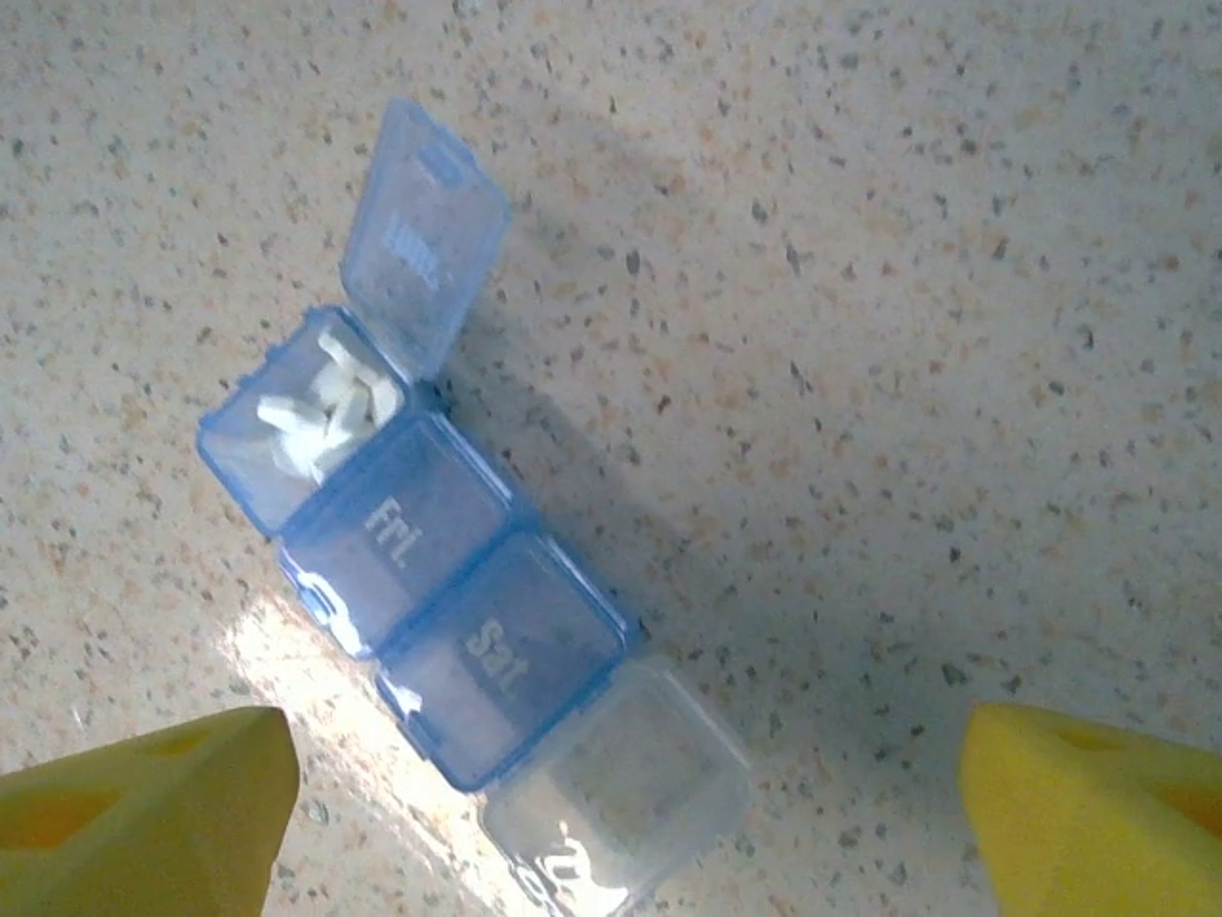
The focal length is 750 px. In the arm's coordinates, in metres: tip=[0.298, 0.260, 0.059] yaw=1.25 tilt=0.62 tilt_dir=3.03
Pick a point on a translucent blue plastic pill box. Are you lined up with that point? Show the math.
Translucent blue plastic pill box: pixel (417, 553)
Spot straight below the gripper: (663, 687)
Error right in the image ≈ -0.042 m
Error up in the image ≈ 0.025 m
Image right, in the arm's axes = (cos(yaw), sin(yaw)) = (cos(1.25), sin(1.25)) = (0.315, 0.949)
Image up, in the arm's axes = (-sin(yaw), cos(yaw)) = (-0.949, 0.315)
Move = error right × image right + error up × image up = -0.042 × (0.315, 0.949) + 0.025 × (-0.949, 0.315) = (-0.037, -0.032) m
Target = tip + move = (0.298, 0.260) + (-0.037, -0.032) = (0.261, 0.228) m
Length of the move = √((-0.037)² + (-0.032)²) = 0.049 m
Lined up (within 0.02 m)? 0.049 ≥ 0.02, so no
